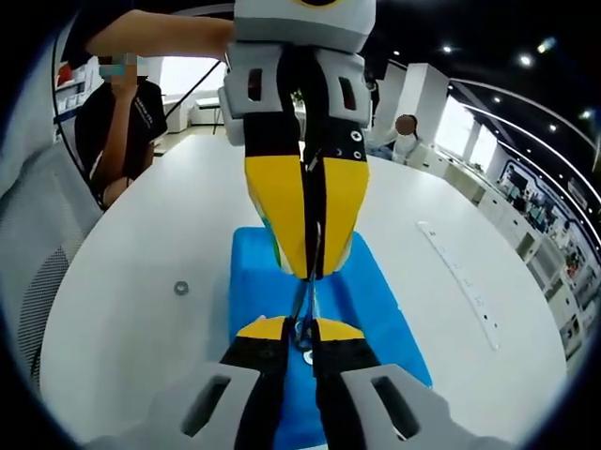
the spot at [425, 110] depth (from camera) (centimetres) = 295.6
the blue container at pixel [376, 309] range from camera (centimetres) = 15.3
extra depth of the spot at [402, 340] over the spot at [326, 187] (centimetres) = 4.4
